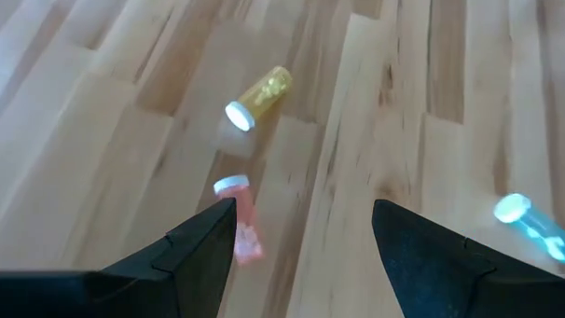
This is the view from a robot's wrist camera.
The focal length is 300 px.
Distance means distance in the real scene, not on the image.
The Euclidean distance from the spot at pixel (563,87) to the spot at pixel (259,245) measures 362 millimetres.
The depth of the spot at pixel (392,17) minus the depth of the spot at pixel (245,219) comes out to 89 millimetres.
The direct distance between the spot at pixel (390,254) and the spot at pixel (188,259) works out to 61 millimetres.
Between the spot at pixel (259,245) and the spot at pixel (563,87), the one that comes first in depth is the spot at pixel (259,245).
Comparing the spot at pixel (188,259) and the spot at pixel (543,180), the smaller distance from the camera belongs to the spot at pixel (188,259).
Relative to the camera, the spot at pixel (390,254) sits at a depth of 93 millimetres.
